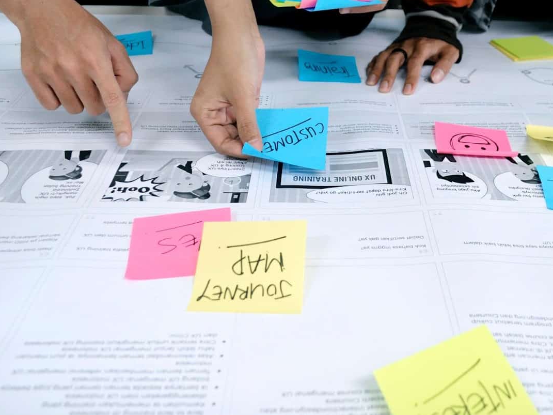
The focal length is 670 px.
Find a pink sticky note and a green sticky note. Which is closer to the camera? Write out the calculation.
Pink sticky note: pixel (169, 243), depth ≈ 47.3 cm
Green sticky note: pixel (528, 49), depth ≈ 78.6 cm
Depths: 47.3 < 78.6
Closer: pink sticky note
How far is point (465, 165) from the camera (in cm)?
57.0
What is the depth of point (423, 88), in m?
0.700
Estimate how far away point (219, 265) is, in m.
0.454
